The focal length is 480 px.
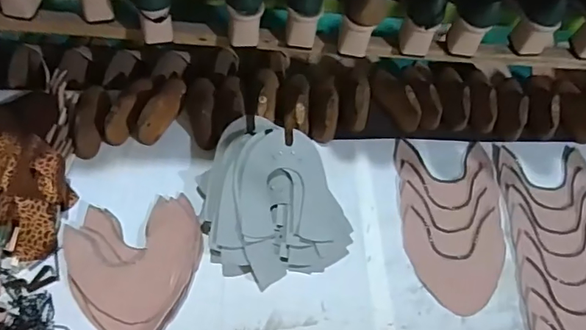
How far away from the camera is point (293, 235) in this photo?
708mm

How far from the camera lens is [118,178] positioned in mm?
768

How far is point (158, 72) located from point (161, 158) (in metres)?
0.189

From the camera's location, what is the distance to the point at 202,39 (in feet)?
2.594

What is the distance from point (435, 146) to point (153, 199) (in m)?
0.494

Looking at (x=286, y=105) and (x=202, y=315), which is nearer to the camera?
(x=202, y=315)

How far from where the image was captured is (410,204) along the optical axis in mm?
794

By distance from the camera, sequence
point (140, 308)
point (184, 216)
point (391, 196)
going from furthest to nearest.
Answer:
point (391, 196) > point (184, 216) > point (140, 308)

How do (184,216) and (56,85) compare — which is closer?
(184,216)

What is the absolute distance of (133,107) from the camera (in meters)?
0.788

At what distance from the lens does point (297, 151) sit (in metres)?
0.716

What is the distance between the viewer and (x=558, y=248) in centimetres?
78.4

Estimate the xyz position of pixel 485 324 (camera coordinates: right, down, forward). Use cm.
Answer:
(28.5, 23.9, 71.2)

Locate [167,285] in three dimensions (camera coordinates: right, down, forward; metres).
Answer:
(-0.182, 0.174, 0.670)

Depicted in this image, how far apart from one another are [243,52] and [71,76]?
1.200 ft

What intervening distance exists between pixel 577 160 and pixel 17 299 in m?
0.944

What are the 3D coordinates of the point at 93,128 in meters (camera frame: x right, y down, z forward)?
(-0.328, -0.059, 0.776)

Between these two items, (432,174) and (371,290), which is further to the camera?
(432,174)

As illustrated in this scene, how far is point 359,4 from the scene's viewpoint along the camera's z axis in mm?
735

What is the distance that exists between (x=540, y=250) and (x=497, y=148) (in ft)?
0.640

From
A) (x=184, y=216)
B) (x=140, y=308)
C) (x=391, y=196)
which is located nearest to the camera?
(x=140, y=308)

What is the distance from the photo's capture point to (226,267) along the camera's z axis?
27.59 inches

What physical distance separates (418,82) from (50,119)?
2.044ft
